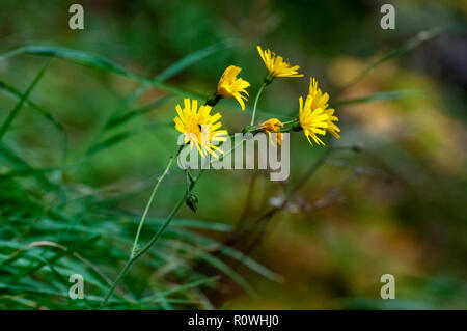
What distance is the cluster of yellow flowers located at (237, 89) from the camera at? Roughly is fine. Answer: 313 mm
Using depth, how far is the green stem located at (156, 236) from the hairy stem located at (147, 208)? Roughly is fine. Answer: 15 mm
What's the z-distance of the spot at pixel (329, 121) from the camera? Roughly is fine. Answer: 312 mm
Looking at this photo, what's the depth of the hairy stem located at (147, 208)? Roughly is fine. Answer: 313 mm
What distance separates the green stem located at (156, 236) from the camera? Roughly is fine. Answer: 306 mm
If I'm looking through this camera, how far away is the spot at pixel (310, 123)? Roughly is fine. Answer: 308 mm
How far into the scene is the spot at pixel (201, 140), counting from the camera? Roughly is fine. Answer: 292 mm
